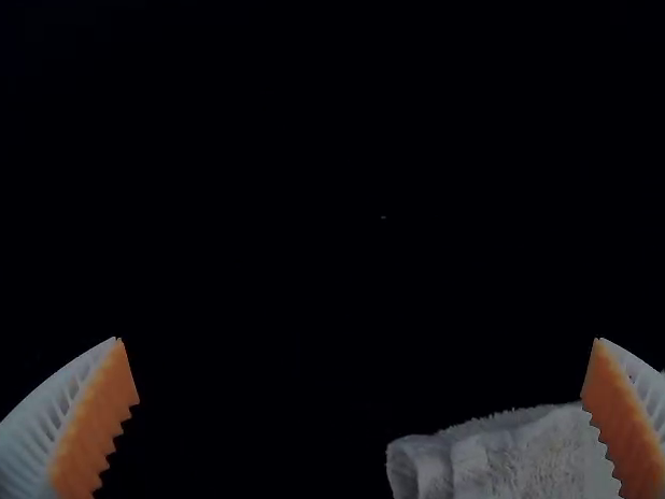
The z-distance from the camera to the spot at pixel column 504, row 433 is 18.1 cm.
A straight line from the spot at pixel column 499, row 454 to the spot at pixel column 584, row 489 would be 3.7 cm long.
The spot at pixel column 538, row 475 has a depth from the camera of 17.5 cm.
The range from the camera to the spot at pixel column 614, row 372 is 10.5 cm.
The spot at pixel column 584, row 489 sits 17.4 cm from the camera.
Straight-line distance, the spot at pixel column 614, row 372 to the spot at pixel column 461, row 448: 8.6 cm.
